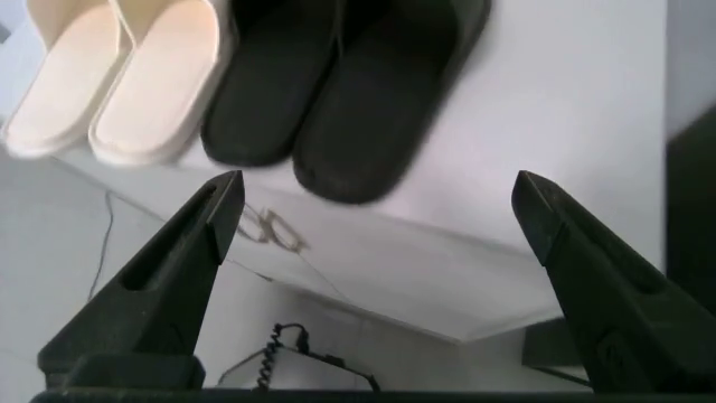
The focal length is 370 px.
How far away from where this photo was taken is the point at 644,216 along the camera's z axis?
240 mm
